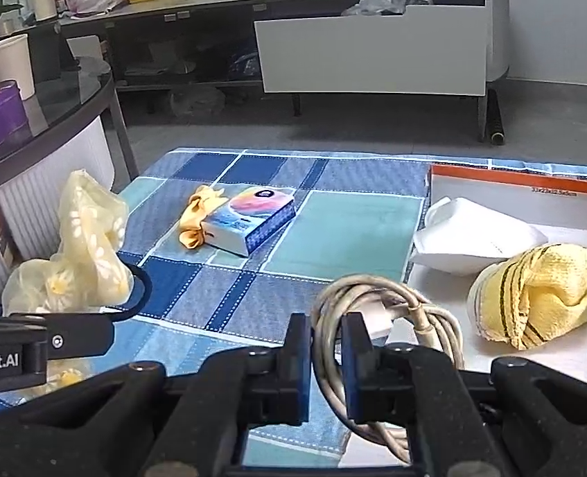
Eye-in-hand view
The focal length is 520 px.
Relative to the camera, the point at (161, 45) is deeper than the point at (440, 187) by 1.1 m.
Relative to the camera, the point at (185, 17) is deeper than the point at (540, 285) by 1.2 m.
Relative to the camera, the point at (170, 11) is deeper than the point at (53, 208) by 0.7 m.
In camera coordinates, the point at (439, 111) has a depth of 1.5 m.
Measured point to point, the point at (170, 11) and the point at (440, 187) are 1.3 m apart.
